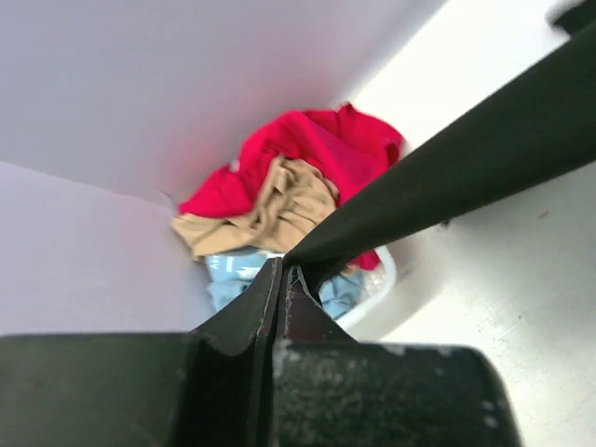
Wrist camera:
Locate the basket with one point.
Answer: (x=390, y=272)
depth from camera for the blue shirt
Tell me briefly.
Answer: The depth is 58.6 cm.
